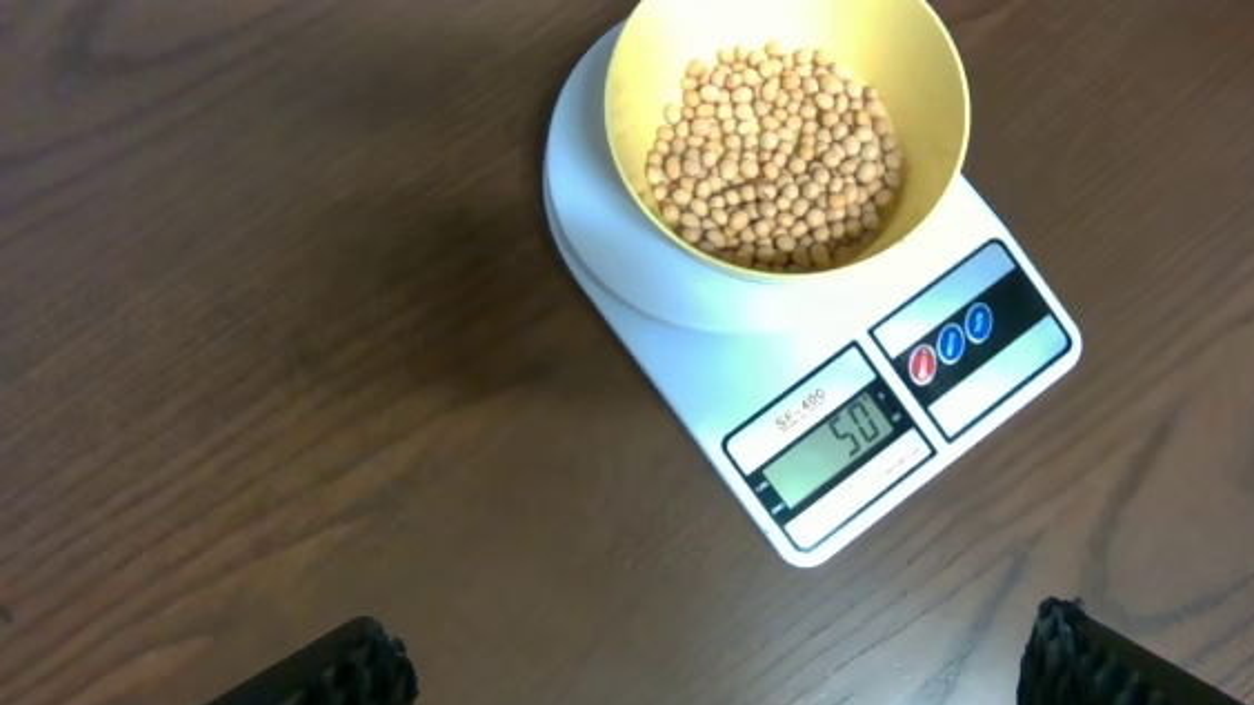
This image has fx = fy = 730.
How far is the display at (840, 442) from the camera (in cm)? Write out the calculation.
Physical span ≈ 5.2 cm
Endpoints: (777, 490), (882, 411)
Span in the image = √((882 − 777)² + (490 − 411)²) = 131 px
Distance from the camera = focal length × physical span ÷ span in the image = 730 × 5.2 ÷ 131 = 29.0 cm
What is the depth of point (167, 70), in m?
0.323
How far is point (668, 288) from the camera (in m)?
0.273
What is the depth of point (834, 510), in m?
0.280
